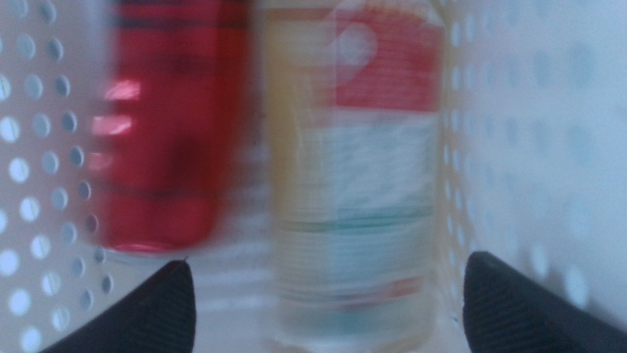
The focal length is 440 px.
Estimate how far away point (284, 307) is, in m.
0.21
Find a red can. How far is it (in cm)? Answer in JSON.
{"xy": [161, 127], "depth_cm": 18.4}
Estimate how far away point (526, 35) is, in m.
0.14
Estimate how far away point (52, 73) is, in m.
0.20
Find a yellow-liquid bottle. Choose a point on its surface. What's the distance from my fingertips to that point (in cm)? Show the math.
Where the fingertips would meet: pixel (328, 292), depth: about 11.9 cm
Yellow-liquid bottle: pixel (358, 168), depth: about 18.9 cm
Forward = object depth - fingertip depth = 18.9 - 11.9 = 7.0 cm
Right of the fingertips: about 1.5 cm
Down from the fingertips: about -3.5 cm
Total distance = sqrt(forward^2 + right^2 + down^2) = sqrt(7.0^2 + 1.5^2 + (-3.5)^2) = 8.0 cm
